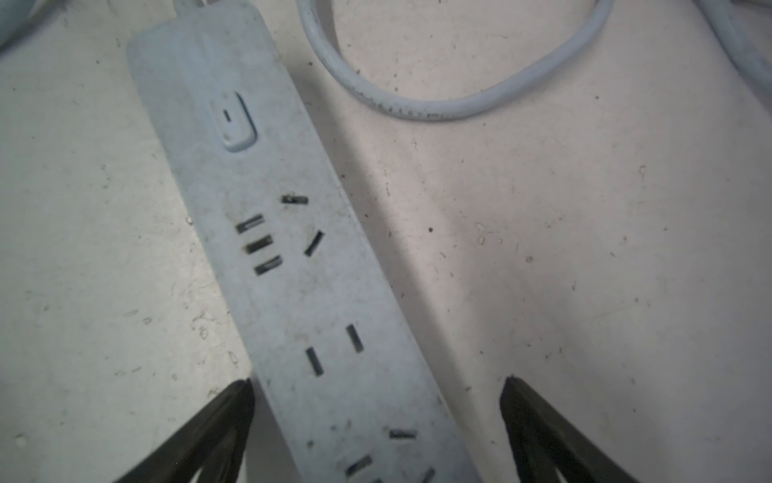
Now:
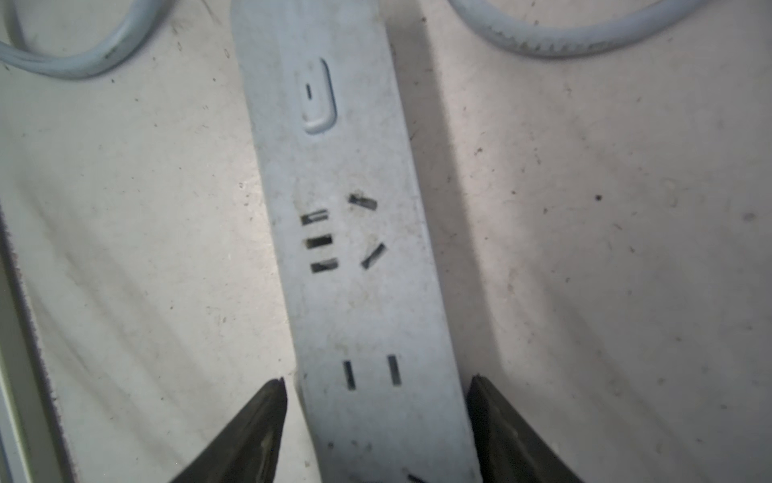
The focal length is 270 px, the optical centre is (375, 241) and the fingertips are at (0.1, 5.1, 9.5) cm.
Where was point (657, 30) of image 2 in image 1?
[475, 114]
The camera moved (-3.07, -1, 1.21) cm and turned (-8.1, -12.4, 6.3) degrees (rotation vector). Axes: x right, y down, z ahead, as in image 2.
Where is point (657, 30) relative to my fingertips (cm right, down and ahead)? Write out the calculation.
Same point in image 1: (475, 114)
Lens distortion: small
Without the rotation = (475, 114) rotated by (8.1, 12.4, -6.3) degrees = (541, 29)
Disparity in x = 541 - 657 = -116 px
Pixels from centre = 541 - 375 = 166 px
Depth = (focal length * move right - pixels from centre * move ahead) / disparity = (270 * (-3.07) - 166 * 1.21) / (-116) = (-828.9 - 200.86) / (-116) = -1029.76 / (-116) = 8.9 cm
Right of the camera: about 9.3 cm
Down from the camera: about -6.5 cm
From the fingertips = (right, down, depth) - fingertips = (9.3, -6.5, 8.9) - (0.1, 5.1, 9.5) = (9.2, -11.6, -0.6) cm
Is that point where the fingertips would close? no
